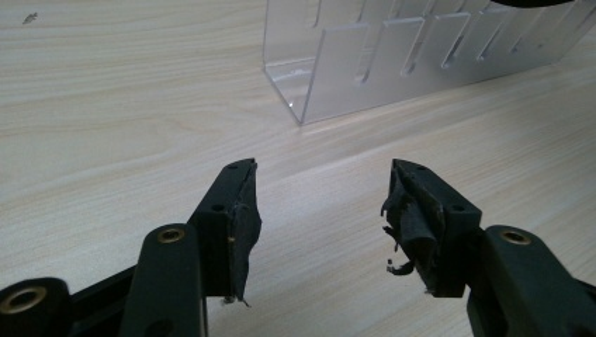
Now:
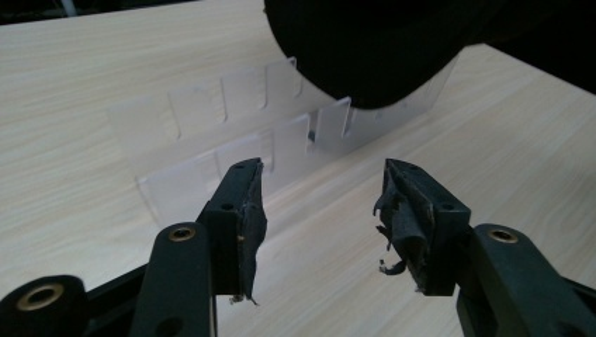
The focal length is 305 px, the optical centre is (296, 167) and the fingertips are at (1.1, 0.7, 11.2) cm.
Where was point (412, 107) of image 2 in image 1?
[545, 50]
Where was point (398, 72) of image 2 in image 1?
out of view
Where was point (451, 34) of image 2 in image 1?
out of view
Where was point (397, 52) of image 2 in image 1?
out of view
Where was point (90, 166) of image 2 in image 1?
[218, 46]
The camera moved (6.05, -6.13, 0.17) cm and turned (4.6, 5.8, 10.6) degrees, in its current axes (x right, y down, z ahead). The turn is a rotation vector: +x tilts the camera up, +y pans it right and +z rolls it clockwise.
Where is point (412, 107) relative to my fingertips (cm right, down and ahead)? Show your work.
In image 1: (545, 50)
Lens distortion: small
Corrected for the turn = (545, 50) rotated by (-4.6, -5.8, -10.6) degrees = (471, 48)
Parallax in x = 471 - 412 = 59 px
Pixels from centre = 471 - 296 = 175 px
Depth = (focal length × move right - pixels from centre × move ahead) / parallax = (305 × 6.05 - 175 × 0.17) / 59 = (1845.25 - 29.75) / 59 = 1815.5 / 59 = 30.8 cm
Right of the camera = (x - centre x) × depth / focal length = (412 - 296) × 30.8 / 305 = 11.7 cm
Down from the camera = (y - centre y) × depth / focal length = (107 - 167) × 30.8 / 305 = -6.1 cm
Offset = (right, down, depth) - fingertips = (11.7, -6.1, 30.8) - (1.1, 0.7, 11.2) = (10.6, -6.8, 19.6) cm
Is that point where the fingertips would close? no
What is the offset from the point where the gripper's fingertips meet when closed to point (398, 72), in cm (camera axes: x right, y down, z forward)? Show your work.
In image 1: out of view, so can't triangulate
Depth by eye ≈ 18.8 cm
Right of the camera = (x - centre x) × depth / focal length = (398 - 296) × 18.8 / 305 = 6.3 cm
Down from the camera = (y - centre y) × depth / focal length = (72 - 167) × 18.8 / 305 = -5.9 cm
Offset = (right, down, depth) - fingertips = (6.3, -5.9, 18.8) - (1.1, 0.7, 11.2) = (5.2, -6.6, 7.6) cm
Is that point where the fingertips would close? no
